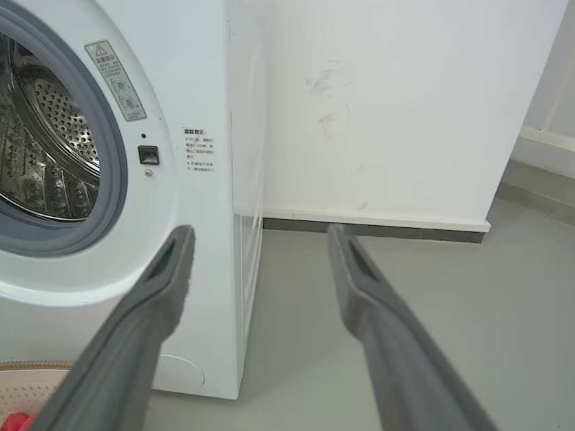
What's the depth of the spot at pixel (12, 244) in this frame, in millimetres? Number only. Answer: 450
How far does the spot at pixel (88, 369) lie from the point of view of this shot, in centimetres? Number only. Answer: 6.0
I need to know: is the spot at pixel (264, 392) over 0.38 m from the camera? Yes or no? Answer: yes
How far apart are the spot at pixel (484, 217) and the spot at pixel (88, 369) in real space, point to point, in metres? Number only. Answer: 1.188
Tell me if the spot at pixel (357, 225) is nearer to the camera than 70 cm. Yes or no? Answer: no
